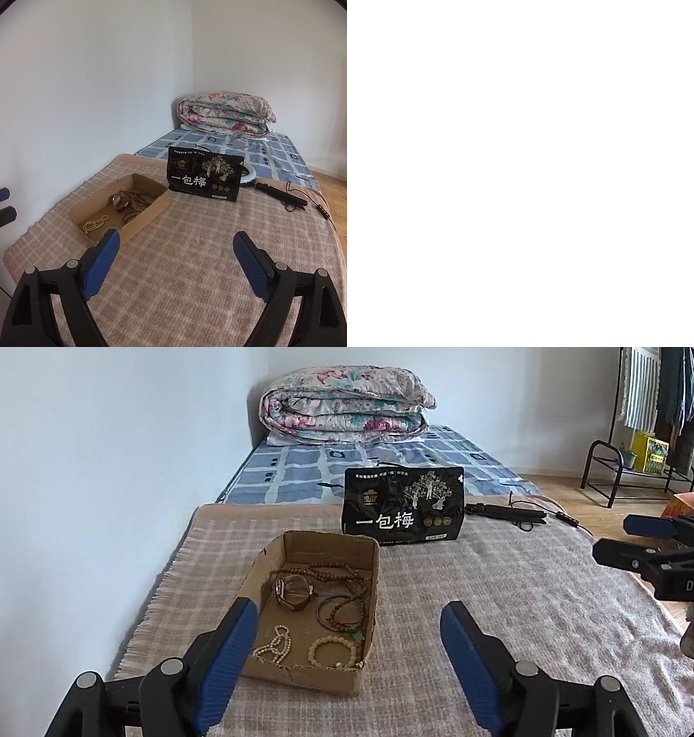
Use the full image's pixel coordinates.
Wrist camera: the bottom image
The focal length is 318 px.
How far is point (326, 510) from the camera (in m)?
0.72
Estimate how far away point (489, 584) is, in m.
0.49
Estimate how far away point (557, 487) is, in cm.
176.9
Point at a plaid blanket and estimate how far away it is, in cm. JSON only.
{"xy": [447, 712], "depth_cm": 29.6}
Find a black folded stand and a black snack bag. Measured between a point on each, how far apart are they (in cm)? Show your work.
Black folded stand: at (506, 512), depth ≈ 68.6 cm
Black snack bag: at (404, 505), depth ≈ 57.9 cm
Offset in the image plane ≈ 27.6 cm
Depth offset = 68.6 - 57.9 = 10.7 cm
Total distance = sqrt(offset in the image plane^2 + depth offset^2) = sqrt(27.6^2 + 10.7^2) = 29.6 cm
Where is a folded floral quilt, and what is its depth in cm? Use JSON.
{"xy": [345, 409], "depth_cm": 124.7}
